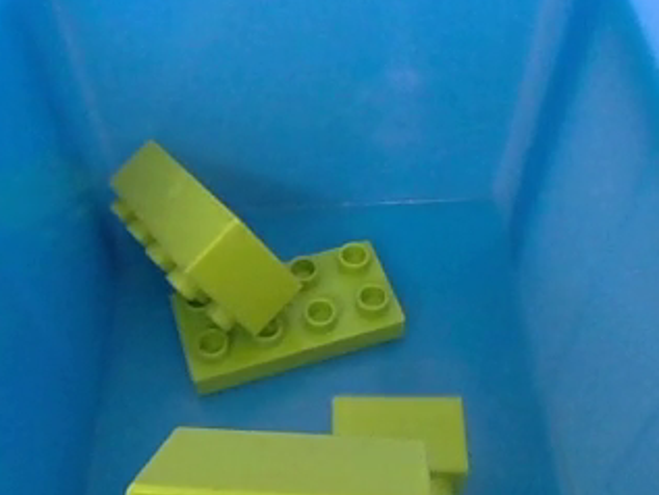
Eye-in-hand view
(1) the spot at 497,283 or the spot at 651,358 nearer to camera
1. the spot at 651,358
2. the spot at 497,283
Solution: 1
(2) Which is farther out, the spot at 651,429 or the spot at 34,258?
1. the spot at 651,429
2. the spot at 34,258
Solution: 2
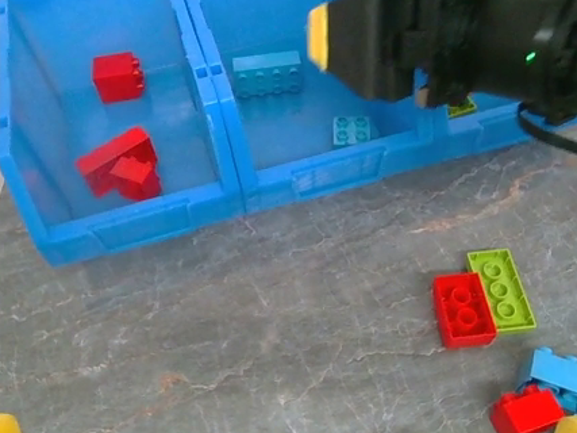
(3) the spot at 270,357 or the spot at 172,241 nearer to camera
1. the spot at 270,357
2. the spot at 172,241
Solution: 1
